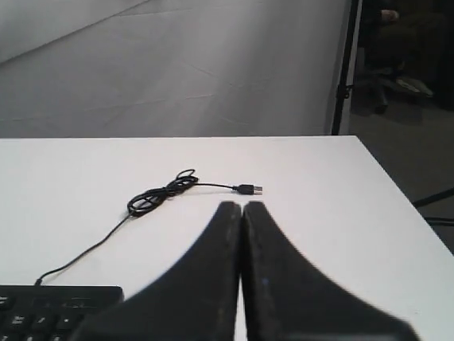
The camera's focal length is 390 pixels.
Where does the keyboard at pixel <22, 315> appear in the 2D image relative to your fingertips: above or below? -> The keyboard at pixel <22, 315> appears below the fingertips in the 2D image.
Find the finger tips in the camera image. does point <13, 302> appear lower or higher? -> In the camera image, point <13, 302> appears lower than the finger tips.
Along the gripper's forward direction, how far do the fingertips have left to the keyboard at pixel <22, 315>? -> Counting only the direction the gripper points, the keyboard at pixel <22, 315> is ahead of the jaw tips by 0.151 m.
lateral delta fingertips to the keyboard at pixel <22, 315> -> Compared with the fingertips, the keyboard at pixel <22, 315> sits off to the side by 0.172 m left.
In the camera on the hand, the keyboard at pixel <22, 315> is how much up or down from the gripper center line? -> Measured in the wrist cam image, the keyboard at pixel <22, 315>'s vertical distance from the end effector's aim line is 0.170 m down.
